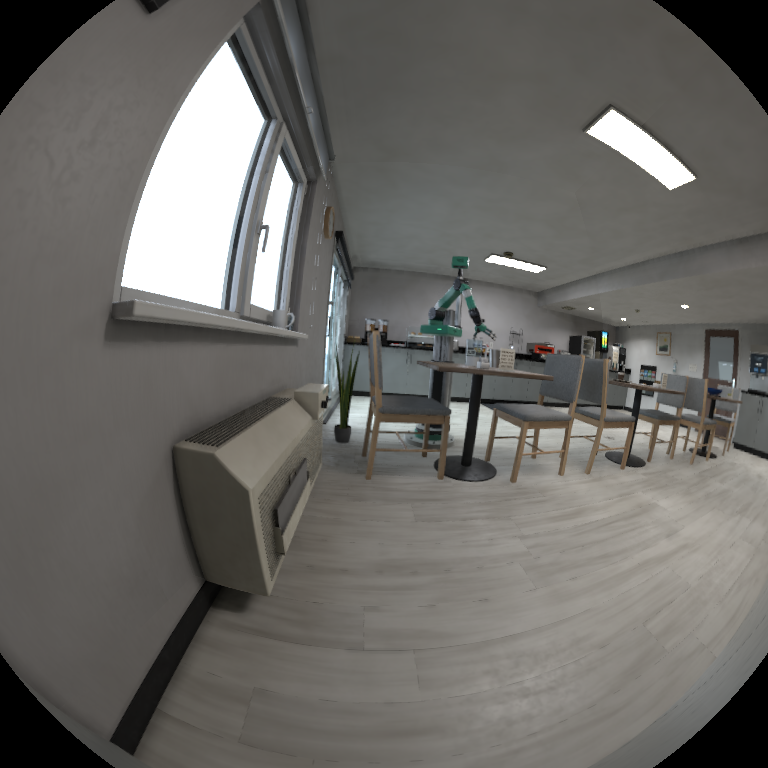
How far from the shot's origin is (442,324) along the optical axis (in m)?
2.459

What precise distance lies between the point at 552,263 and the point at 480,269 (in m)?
1.328

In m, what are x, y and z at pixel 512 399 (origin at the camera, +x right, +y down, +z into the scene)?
(2.383, 0.287, 4.870)

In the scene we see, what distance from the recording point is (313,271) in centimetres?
193.5

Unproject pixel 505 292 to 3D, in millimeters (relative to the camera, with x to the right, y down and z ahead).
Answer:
(2494, -1878, 5231)

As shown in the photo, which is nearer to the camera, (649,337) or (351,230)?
(351,230)

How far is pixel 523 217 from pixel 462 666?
3.434m

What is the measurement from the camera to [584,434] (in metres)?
2.967

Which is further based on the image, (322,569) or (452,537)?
(452,537)

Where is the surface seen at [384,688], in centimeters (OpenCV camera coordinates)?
(0.1, 76.6, 41.2)

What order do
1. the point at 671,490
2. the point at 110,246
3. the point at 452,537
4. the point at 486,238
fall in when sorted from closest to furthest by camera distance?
1. the point at 110,246
2. the point at 452,537
3. the point at 671,490
4. the point at 486,238

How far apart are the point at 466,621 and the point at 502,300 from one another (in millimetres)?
5642

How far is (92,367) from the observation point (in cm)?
29.4

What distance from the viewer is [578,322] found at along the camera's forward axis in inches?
211.49

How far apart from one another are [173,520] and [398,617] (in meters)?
0.716

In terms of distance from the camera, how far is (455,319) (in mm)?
2415

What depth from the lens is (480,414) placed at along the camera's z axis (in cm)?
396.4

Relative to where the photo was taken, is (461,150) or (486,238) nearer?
(461,150)

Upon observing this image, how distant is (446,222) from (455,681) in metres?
3.662

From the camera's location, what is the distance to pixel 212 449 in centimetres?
56.6

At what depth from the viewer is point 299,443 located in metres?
1.030

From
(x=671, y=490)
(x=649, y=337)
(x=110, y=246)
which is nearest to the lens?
(x=110, y=246)

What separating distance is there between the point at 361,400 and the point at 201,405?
377.3cm
